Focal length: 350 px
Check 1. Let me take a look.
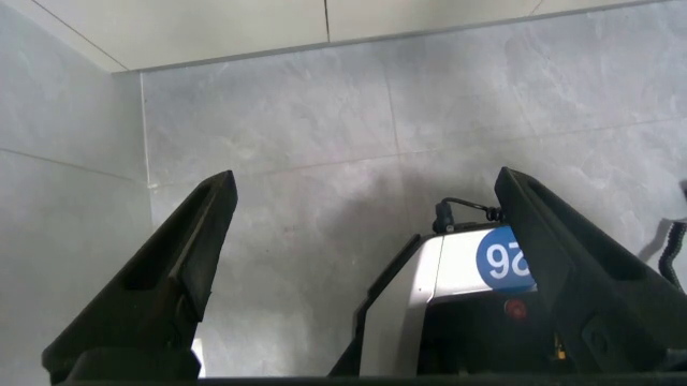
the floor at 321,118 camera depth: 750 mm
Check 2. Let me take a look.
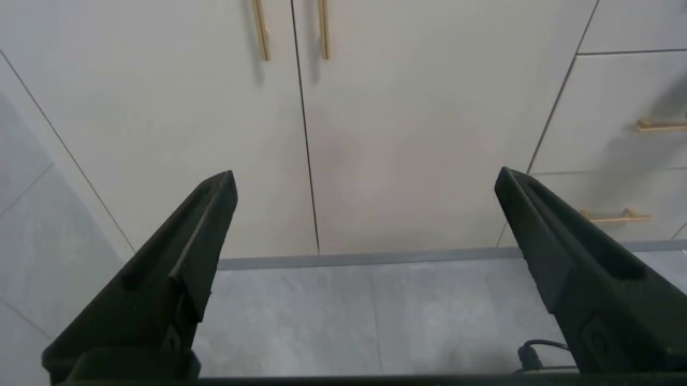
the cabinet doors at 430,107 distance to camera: 532 mm
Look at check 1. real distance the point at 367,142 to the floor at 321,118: 112 mm
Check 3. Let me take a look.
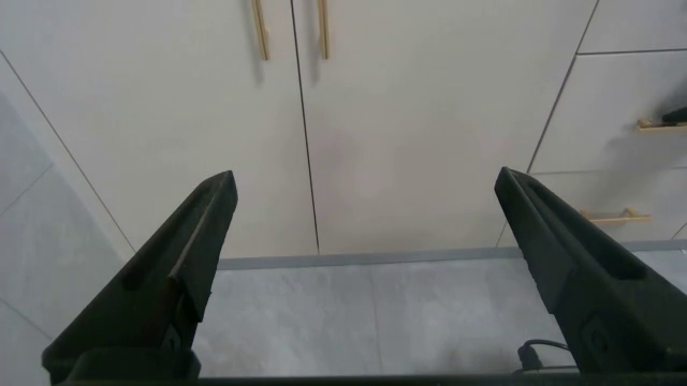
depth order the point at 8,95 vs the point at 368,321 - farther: The point at 368,321
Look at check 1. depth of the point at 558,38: 765 mm
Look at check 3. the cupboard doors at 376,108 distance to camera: 529 mm
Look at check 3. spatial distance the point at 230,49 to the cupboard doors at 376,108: 221 mm
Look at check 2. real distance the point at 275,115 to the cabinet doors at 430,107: 238 mm
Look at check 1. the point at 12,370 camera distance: 409 mm
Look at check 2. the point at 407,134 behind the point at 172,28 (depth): 121 mm
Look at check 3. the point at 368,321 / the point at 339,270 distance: 146 mm
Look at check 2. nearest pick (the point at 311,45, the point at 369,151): The point at 311,45
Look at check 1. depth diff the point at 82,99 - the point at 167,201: -149 mm
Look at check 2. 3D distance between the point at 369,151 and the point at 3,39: 518 mm
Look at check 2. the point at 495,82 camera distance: 508 mm
